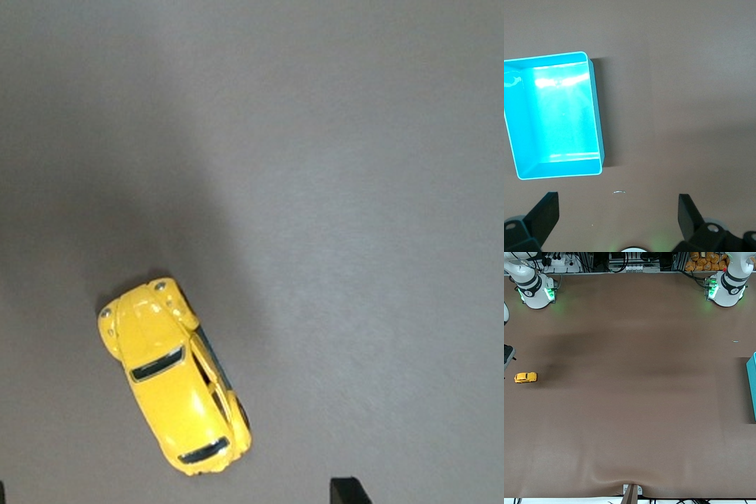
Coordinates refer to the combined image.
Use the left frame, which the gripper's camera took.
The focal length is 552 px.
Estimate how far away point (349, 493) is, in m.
0.136
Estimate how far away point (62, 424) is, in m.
0.305
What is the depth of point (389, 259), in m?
0.284
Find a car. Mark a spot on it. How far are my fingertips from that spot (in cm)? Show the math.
Where the fingertips would meet: pixel (170, 486), depth: about 16.4 cm
Car: pixel (175, 376), depth: about 26.0 cm
Forward = object depth - fingertip depth = 26.0 - 16.4 = 9.6 cm
Right of the fingertips: about -0.4 cm
Down from the fingertips: about -1.7 cm
Straight-line distance = sqrt(forward^2 + right^2 + down^2) = sqrt(9.6^2 + (-0.4)^2 + (-1.7)^2) = 9.8 cm
